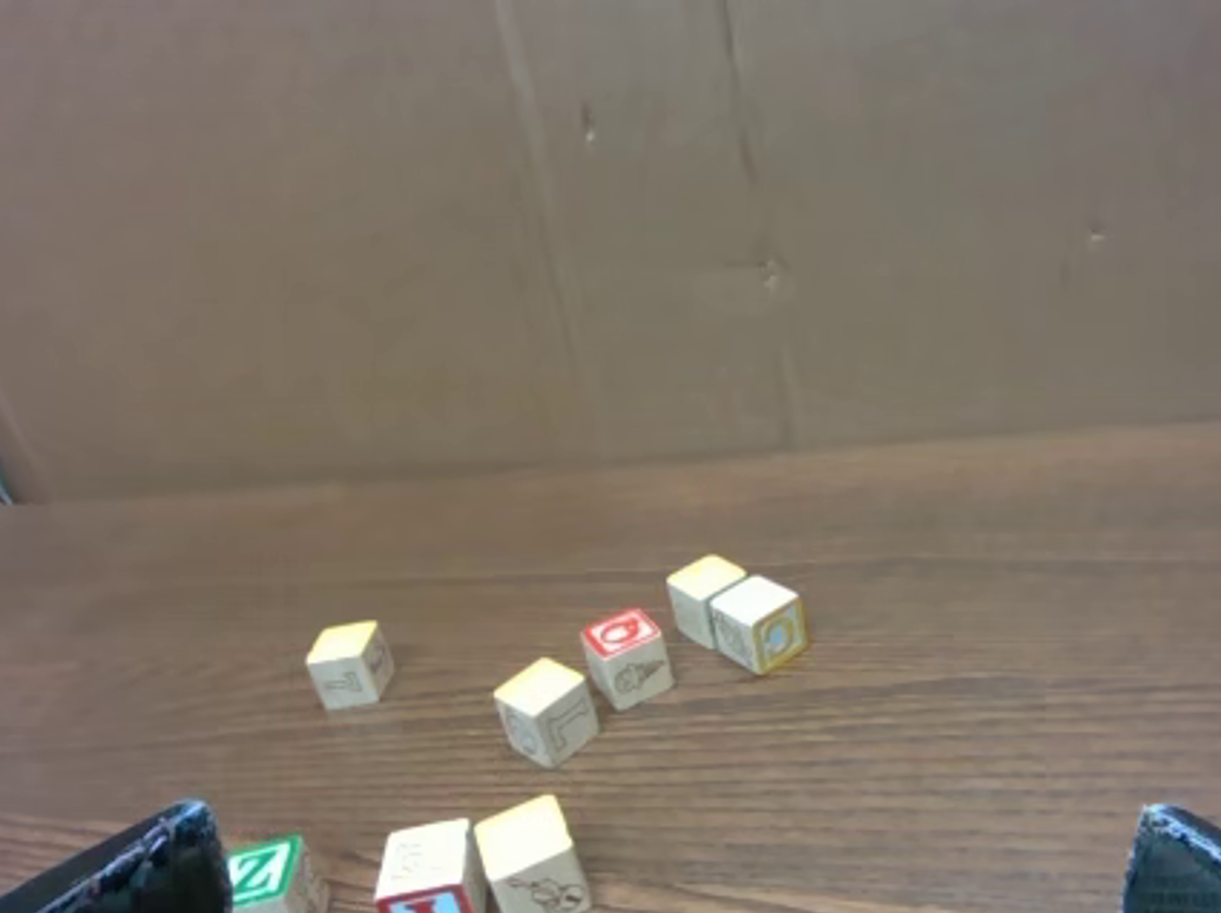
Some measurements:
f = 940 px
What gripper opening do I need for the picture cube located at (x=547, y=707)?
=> approx. 40 mm
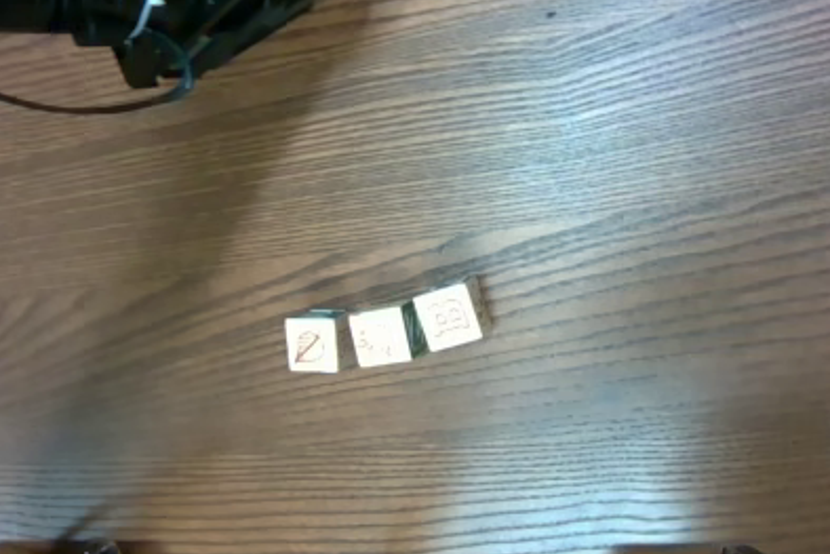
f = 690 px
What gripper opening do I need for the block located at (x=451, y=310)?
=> approx. 34 mm
